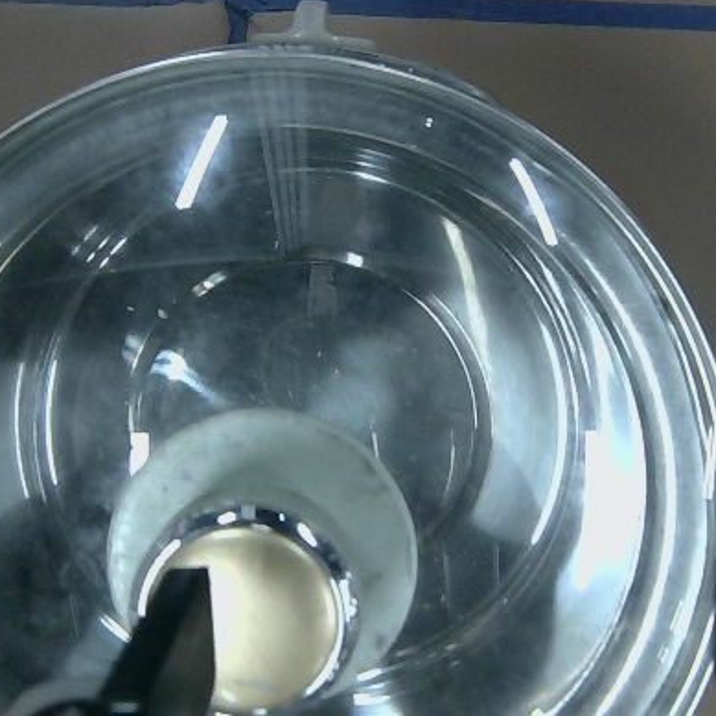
how far left-right is the knob seen at 253,615 relative to the hand
Give it in centimeters.
Left by 3.9 cm

how far left-right is the lid seen at 409,293 relative to the hand
Give it in centimeters.
Left by 0.7 cm

Please report the up or down distance, in the wrist camera image, between the gripper's pointing line and the lid seen at 409,293. Give it in centimeters.
Up by 3.7 cm

